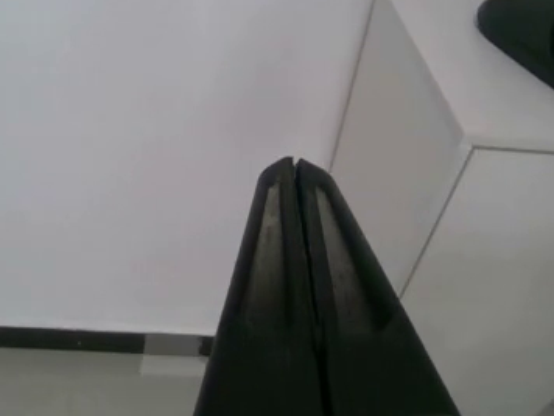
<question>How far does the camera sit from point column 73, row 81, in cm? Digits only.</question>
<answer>57.7</answer>
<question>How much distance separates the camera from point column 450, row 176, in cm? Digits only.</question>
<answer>34.3</answer>
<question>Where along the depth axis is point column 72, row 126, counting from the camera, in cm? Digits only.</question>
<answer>61.6</answer>
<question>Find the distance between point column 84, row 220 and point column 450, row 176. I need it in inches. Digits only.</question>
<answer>21.6</answer>
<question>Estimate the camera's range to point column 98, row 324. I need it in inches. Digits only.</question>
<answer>35.1</answer>
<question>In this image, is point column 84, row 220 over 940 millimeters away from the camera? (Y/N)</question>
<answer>N</answer>
